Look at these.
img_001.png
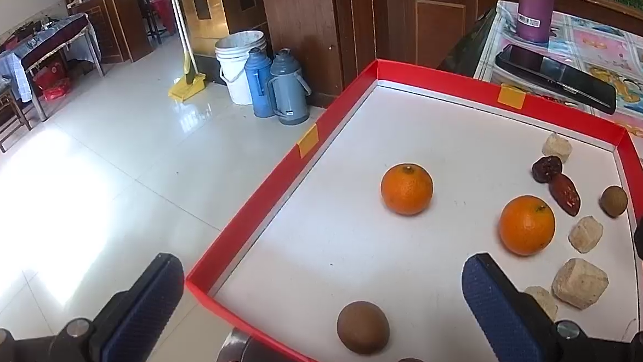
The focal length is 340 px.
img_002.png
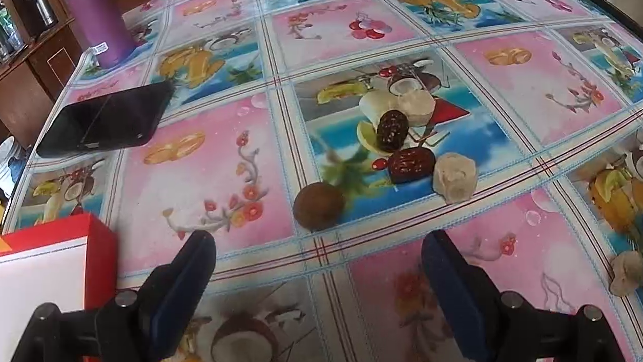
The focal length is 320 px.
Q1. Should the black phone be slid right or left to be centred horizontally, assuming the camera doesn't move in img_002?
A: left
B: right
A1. B

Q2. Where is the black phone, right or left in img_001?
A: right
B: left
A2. A

